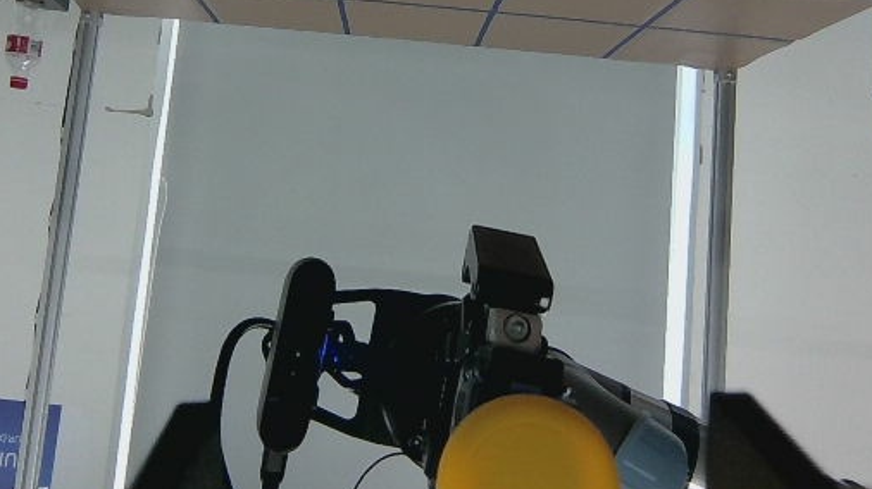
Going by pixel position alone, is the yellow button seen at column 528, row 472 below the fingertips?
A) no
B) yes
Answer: B)
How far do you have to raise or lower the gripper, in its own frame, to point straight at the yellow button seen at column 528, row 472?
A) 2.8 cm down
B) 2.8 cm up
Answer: A)
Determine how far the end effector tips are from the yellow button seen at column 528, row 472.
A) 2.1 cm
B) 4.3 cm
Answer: B)
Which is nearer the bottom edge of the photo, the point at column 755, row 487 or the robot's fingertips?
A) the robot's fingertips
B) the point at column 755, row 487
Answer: B)
